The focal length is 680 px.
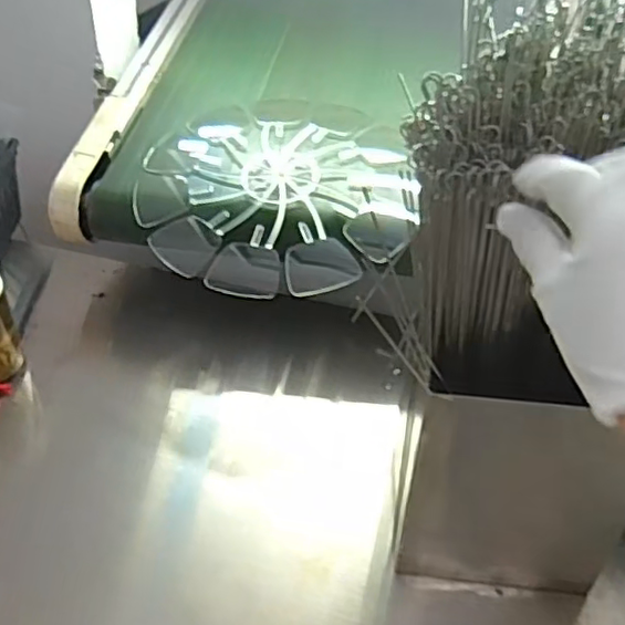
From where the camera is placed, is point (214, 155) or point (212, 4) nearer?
point (214, 155)

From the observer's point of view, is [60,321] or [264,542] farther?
[60,321]

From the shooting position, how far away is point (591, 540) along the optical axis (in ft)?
1.788

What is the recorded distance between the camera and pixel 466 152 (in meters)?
0.394

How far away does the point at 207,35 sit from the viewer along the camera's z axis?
3.097ft

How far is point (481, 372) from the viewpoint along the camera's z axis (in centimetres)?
45.4

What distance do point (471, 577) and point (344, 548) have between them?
10.2 cm

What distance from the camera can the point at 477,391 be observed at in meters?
0.453

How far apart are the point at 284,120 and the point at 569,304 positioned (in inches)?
23.24

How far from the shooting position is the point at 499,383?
449mm

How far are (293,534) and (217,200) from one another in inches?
14.02

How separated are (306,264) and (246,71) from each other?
364 millimetres

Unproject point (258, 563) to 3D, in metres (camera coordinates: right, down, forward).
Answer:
(-0.045, 0.205, 0.555)

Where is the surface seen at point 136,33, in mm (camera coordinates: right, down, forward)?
(-265, -420, 1001)

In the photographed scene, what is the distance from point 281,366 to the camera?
0.913 m

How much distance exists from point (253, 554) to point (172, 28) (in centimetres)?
73.8

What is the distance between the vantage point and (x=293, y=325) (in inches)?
35.91

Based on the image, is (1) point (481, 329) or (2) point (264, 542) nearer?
(1) point (481, 329)

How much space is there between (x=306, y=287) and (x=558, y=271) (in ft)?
1.258

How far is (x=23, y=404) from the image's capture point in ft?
2.539

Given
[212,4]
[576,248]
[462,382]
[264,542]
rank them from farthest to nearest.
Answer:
[212,4] > [264,542] > [462,382] > [576,248]

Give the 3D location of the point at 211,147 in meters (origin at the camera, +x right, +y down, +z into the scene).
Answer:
(-0.119, -0.194, 0.789)

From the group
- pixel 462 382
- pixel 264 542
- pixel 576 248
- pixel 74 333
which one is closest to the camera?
pixel 576 248
